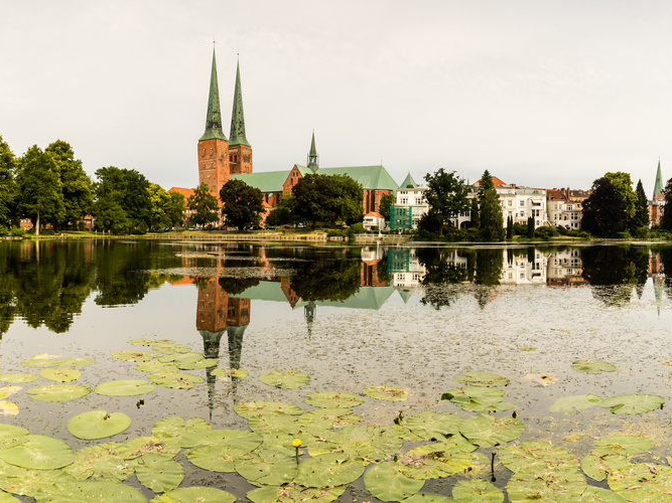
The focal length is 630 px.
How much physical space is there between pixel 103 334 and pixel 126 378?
3.61 metres

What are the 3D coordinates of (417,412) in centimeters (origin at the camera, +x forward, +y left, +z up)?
(618, -81, -160)

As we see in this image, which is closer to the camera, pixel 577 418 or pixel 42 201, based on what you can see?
pixel 577 418

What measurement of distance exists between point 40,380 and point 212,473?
3.81 meters

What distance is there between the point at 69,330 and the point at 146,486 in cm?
773

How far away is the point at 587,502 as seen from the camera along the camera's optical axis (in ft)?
13.3

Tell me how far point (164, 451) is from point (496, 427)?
2.89 m

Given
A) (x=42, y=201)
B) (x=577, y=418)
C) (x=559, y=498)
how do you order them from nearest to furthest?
1. (x=559, y=498)
2. (x=577, y=418)
3. (x=42, y=201)

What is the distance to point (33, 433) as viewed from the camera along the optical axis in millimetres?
5700

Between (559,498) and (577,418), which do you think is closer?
(559,498)

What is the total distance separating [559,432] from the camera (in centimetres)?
561

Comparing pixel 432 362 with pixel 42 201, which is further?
pixel 42 201

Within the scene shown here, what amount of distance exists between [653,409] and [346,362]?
389cm

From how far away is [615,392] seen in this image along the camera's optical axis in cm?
705

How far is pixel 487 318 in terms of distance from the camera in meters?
12.9

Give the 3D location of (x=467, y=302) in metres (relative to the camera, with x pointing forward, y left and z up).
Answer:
(15.76, -3.35, -1.29)

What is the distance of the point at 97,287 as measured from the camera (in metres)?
19.1

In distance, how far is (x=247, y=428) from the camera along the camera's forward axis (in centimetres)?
580

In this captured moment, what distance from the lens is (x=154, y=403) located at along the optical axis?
21.6 ft

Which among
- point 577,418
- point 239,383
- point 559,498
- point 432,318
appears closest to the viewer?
point 559,498

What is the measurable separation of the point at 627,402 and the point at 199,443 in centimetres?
433

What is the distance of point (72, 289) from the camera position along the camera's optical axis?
18422 mm

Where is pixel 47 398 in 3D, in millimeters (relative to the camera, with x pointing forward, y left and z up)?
(6748, 3018, -1551)
